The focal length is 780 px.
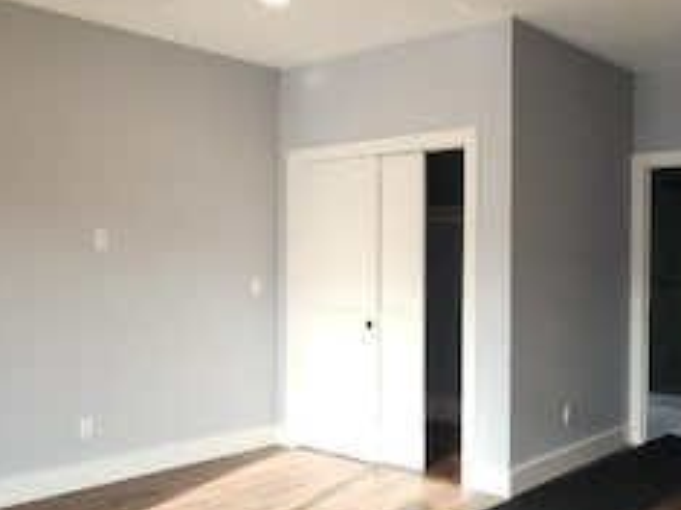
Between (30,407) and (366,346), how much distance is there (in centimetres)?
194

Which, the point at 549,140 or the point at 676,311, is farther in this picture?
the point at 676,311

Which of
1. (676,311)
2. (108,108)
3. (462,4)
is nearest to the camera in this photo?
(462,4)

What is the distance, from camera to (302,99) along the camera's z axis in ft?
17.9

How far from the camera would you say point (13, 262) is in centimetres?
446

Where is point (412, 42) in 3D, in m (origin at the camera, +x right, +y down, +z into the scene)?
(0.47, -1.30, 4.75)

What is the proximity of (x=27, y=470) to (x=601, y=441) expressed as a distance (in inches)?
136

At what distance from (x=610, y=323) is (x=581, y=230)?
2.42ft

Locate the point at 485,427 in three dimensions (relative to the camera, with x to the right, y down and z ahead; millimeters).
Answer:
(855, 991, 4370)

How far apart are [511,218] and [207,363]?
2.26 meters

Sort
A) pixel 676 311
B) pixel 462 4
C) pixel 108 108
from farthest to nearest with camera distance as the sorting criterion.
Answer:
pixel 676 311 > pixel 108 108 > pixel 462 4

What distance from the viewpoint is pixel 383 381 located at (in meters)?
4.98

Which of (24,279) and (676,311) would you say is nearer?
(24,279)

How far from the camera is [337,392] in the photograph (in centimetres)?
525

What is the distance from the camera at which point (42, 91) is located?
14.9 ft

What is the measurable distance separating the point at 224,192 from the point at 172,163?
418mm

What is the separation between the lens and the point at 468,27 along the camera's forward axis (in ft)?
14.6

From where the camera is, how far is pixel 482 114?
4.39 meters

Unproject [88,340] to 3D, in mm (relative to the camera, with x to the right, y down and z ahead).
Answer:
(-1408, 496, 4740)

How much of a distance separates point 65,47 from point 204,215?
4.17ft

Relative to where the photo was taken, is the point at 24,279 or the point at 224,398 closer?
the point at 24,279

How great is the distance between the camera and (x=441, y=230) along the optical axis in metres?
6.27

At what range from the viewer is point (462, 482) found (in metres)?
4.48
